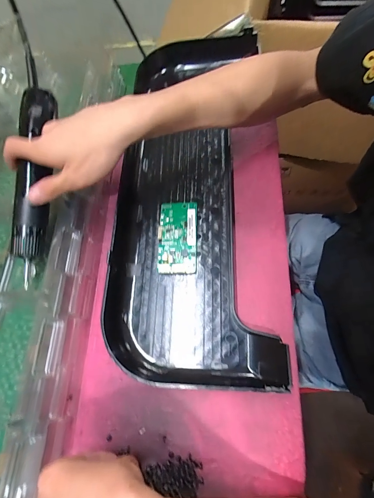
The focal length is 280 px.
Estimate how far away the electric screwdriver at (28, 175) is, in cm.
30.6
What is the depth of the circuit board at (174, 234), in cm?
34.6
